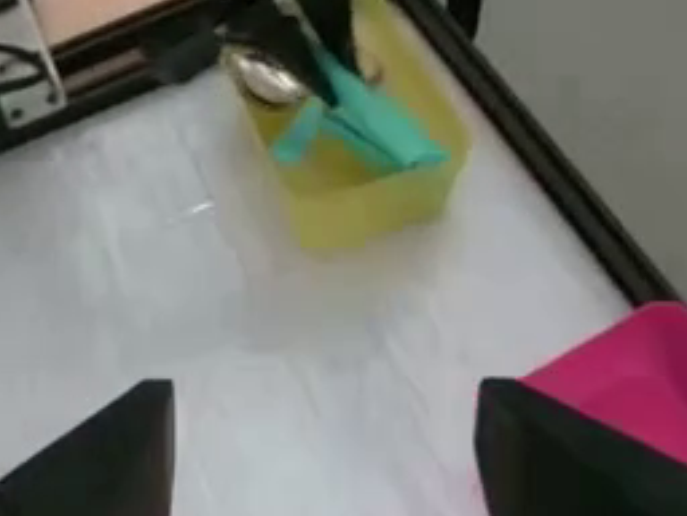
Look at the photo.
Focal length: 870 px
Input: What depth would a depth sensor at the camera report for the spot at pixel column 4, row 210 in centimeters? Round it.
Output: 63
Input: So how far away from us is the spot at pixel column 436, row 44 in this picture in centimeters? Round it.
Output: 69
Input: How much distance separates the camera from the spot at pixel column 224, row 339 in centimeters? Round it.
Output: 57
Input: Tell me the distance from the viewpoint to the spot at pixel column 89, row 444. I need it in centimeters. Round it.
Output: 8
